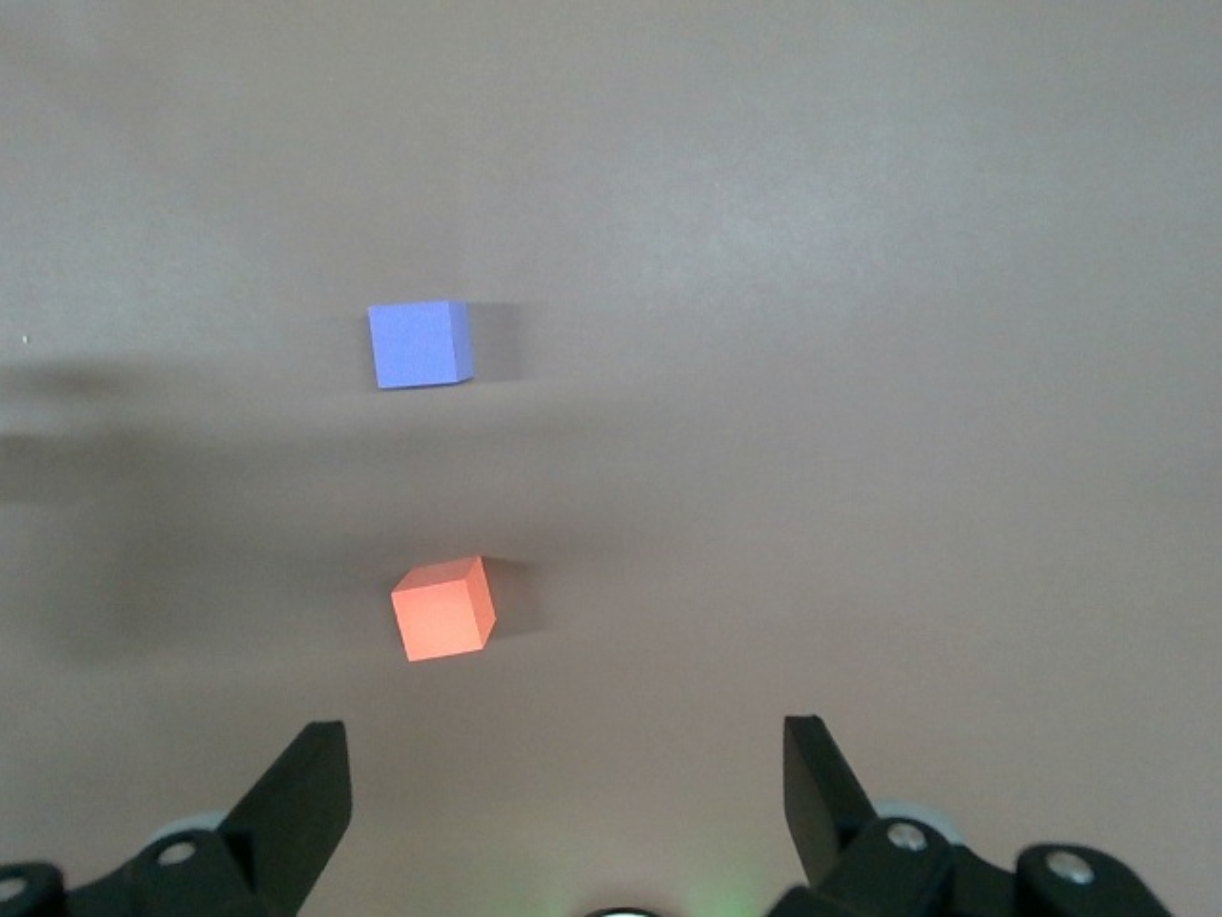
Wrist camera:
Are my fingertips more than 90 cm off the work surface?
No

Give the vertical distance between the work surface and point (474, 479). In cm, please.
0.0 cm

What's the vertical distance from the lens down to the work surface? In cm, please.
59.9 cm

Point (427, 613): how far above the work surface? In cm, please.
6.2 cm

